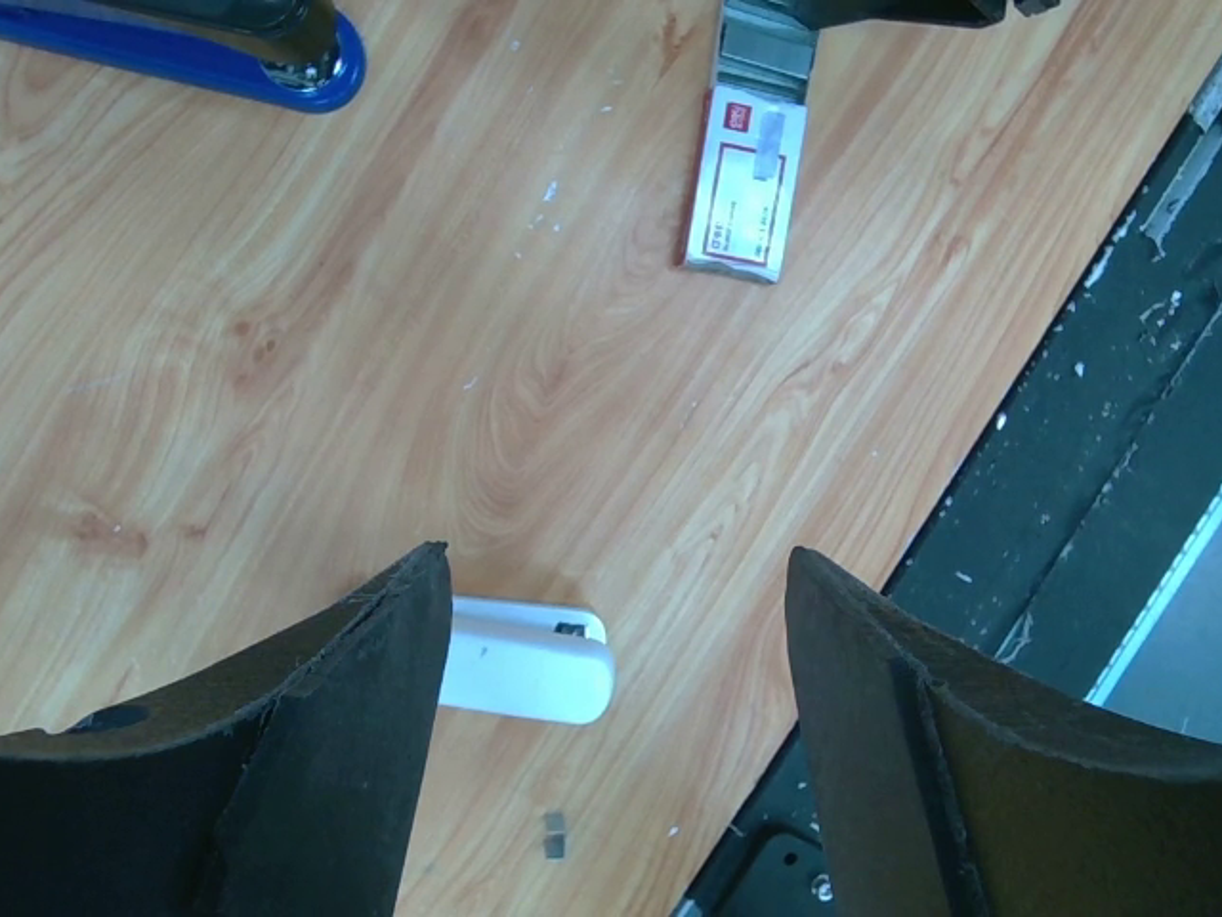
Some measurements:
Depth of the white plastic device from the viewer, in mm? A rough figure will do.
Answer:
about 289 mm
